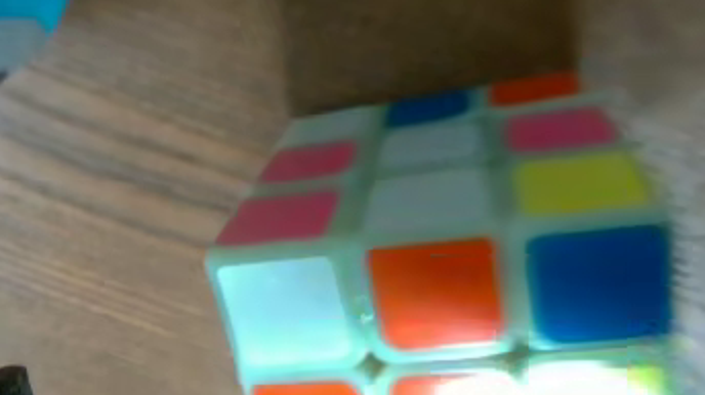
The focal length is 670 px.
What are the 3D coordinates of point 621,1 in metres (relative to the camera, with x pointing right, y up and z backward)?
(0.048, 0.035, -0.116)

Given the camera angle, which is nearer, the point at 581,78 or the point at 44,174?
the point at 581,78

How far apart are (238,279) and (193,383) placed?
0.096 metres

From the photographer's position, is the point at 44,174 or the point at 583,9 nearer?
the point at 583,9

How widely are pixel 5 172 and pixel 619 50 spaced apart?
0.436 ft

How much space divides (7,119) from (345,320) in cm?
10.2

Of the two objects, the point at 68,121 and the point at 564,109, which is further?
the point at 68,121

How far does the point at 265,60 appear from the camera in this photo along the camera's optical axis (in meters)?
0.130

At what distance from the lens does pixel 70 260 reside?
158mm

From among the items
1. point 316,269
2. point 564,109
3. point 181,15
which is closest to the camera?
point 316,269

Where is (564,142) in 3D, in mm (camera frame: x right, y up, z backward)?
(30, 8, -93)

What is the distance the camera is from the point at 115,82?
13.7 centimetres

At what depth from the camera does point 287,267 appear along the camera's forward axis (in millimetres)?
81

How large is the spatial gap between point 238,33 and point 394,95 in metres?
0.033

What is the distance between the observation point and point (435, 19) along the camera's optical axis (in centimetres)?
12.2

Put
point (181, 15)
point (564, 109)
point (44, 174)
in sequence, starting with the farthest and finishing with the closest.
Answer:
point (44, 174), point (181, 15), point (564, 109)

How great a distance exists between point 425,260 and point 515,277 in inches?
0.42

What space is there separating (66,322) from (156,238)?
0.037 meters

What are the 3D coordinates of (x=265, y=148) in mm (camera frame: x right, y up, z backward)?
(-18, 10, -138)

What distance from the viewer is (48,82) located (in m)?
0.139

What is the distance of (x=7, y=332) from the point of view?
17.1cm

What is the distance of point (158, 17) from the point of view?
13.0 cm

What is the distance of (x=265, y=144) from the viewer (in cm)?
13.8
